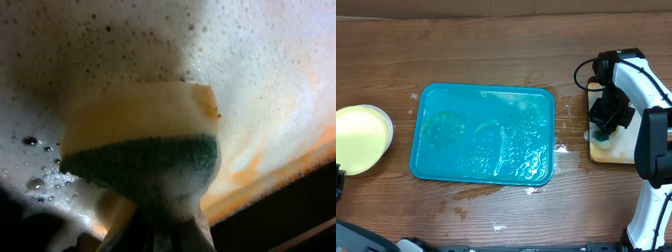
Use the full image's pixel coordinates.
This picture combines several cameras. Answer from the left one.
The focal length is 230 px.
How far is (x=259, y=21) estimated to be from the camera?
0.281ft

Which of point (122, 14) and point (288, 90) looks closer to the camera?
point (122, 14)

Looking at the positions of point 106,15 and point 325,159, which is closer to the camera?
point 106,15

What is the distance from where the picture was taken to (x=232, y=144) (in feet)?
0.40

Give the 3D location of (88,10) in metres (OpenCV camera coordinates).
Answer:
(-0.024, -0.034, 0.067)

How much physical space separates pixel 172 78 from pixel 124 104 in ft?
0.07

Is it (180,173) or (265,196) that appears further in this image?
(265,196)

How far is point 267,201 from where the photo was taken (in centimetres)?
15.9

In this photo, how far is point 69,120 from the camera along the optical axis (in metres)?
0.08

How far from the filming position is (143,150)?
0.07 m

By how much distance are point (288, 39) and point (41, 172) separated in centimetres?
11.7

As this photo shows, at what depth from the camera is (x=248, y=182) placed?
0.493ft

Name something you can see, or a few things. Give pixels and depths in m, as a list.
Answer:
- small black-rimmed tray (289,70): 0.104 m
- soapy yellow-and-green sponge (143,141): 0.070 m

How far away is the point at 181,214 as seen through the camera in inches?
2.86

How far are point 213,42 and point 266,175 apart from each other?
10.5 cm

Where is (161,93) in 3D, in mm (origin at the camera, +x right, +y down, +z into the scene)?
(-2, -11, 80)

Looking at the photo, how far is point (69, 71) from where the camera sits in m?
0.07

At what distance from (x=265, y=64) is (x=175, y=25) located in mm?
45
